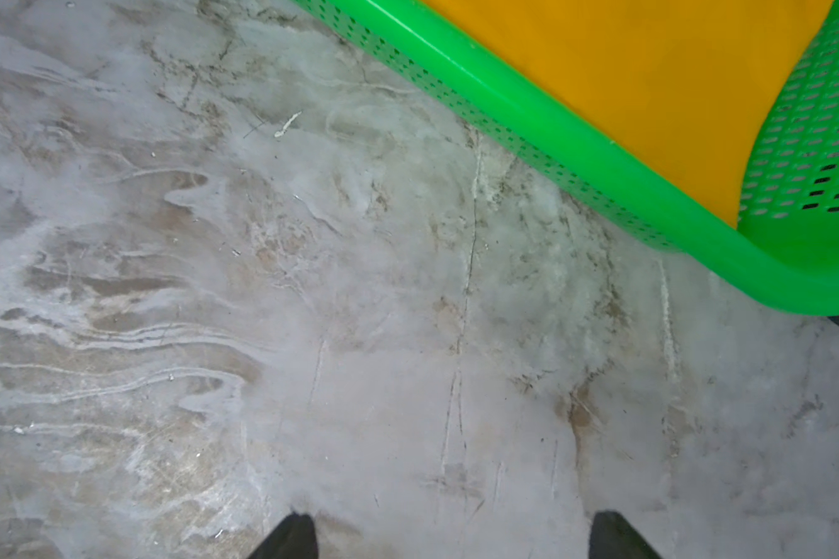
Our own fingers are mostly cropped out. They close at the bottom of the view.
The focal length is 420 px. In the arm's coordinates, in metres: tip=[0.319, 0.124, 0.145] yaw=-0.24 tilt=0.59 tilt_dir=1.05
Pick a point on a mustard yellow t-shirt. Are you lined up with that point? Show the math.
Mustard yellow t-shirt: at (613, 17)
Spot straight below the gripper: (413, 424)
Error right in the image: about 0.077 m
Error up in the image: about 0.171 m
Image right, in the arm's axes = (cos(yaw), sin(yaw)) = (cos(-0.24), sin(-0.24)) = (0.971, -0.238)
Image up, in the arm's axes = (-sin(yaw), cos(yaw)) = (0.238, 0.971)
Move = error right * image right + error up * image up = 0.077 * (0.971, -0.238) + 0.171 * (0.238, 0.971) = (0.115, 0.148) m
Goal = tip + move = (0.319, 0.124) + (0.115, 0.148) = (0.434, 0.272) m
Distance to move = sqrt(0.115^2 + 0.148^2) = 0.187 m
Lined up (within 0.02 m)? 0.187 >= 0.02, so no
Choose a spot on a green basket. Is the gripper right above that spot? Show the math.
Green basket: at (513, 89)
Spot straight below the gripper: (413, 424)
Error right in the image: about 0.023 m
Error up in the image: about 0.118 m
Image right, in the arm's axes = (cos(yaw), sin(yaw)) = (cos(-0.24), sin(-0.24)) = (0.971, -0.238)
Image up, in the arm's axes = (-sin(yaw), cos(yaw)) = (0.238, 0.971)
Move = error right * image right + error up * image up = 0.023 * (0.971, -0.238) + 0.118 * (0.238, 0.971) = (0.050, 0.109) m
Goal = tip + move = (0.319, 0.124) + (0.050, 0.109) = (0.369, 0.233) m
Distance to move = sqrt(0.050^2 + 0.109^2) = 0.120 m
Lined up (within 0.02 m)? 0.120 >= 0.02, so no
